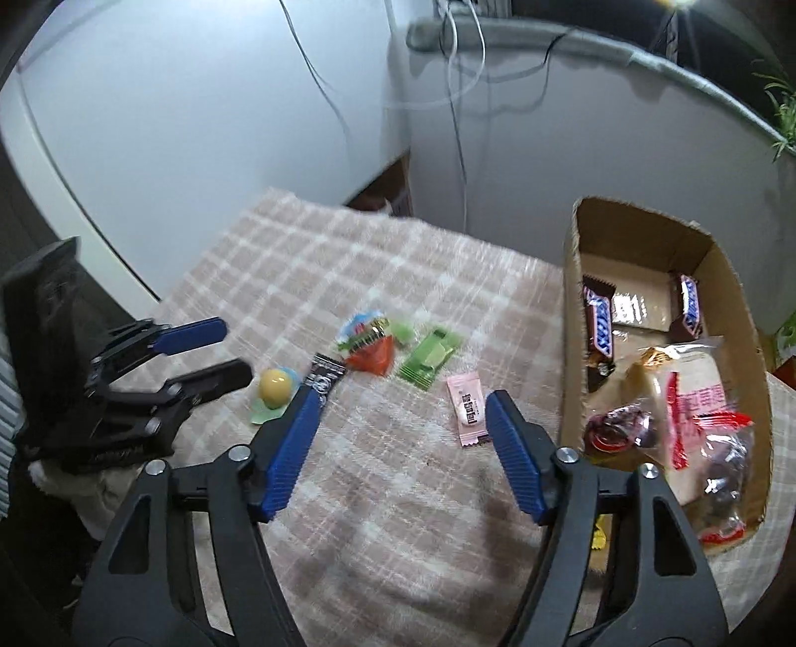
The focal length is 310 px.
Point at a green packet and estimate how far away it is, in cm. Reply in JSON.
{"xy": [430, 358], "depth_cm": 20.5}
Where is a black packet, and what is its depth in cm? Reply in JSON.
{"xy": [325, 379], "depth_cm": 20.3}
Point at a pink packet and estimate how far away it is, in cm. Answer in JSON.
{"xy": [467, 410], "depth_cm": 18.1}
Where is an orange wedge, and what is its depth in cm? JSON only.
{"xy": [374, 358], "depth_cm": 20.4}
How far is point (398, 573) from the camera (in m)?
0.13
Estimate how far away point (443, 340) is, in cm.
21.3
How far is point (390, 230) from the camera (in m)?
0.29
